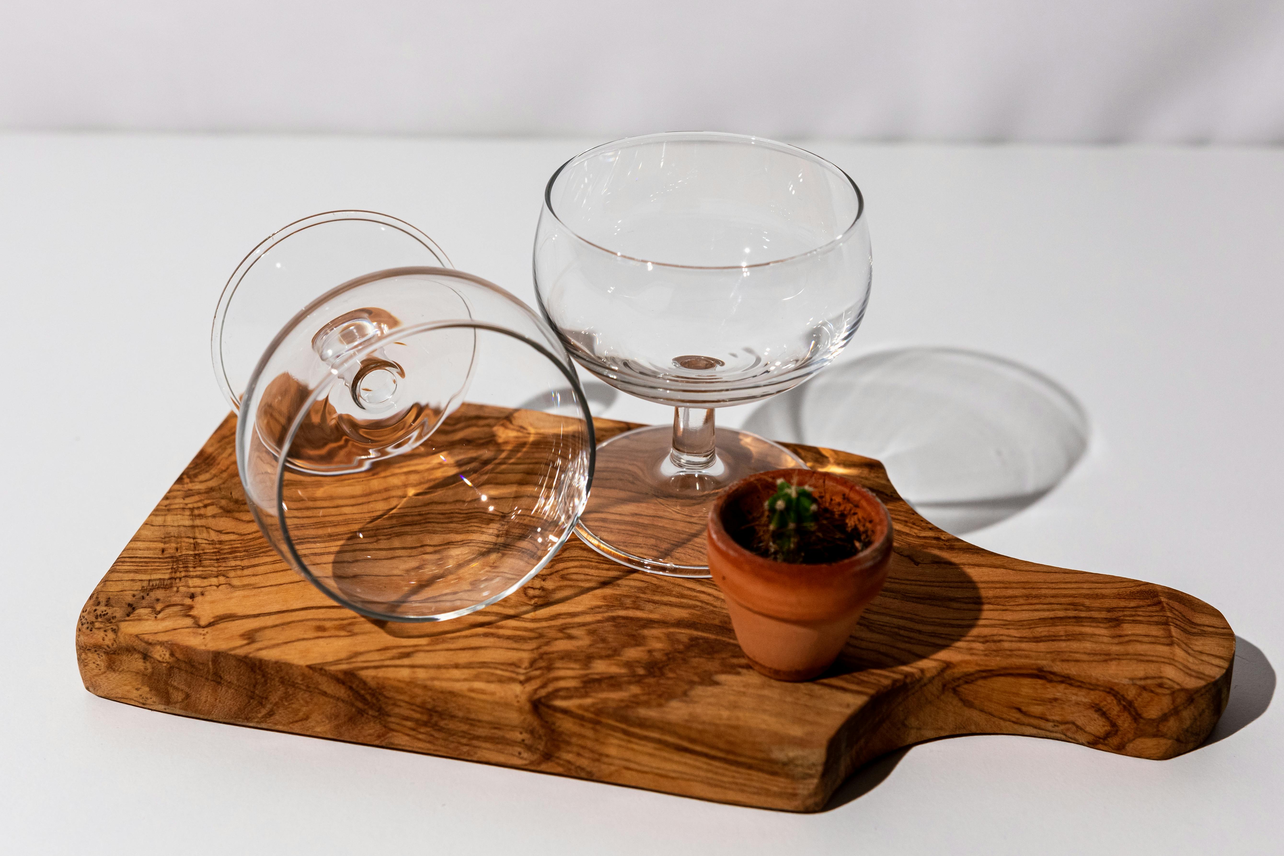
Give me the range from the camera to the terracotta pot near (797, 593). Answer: That's 46.0cm.
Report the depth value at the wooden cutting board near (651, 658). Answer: Close to 49.3cm.
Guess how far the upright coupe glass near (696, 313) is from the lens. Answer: The camera is 51.5cm from the upright coupe glass near (696, 313).
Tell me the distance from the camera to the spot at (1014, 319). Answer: Its depth is about 71.9cm.
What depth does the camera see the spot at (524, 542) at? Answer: 52.8cm, roughly.
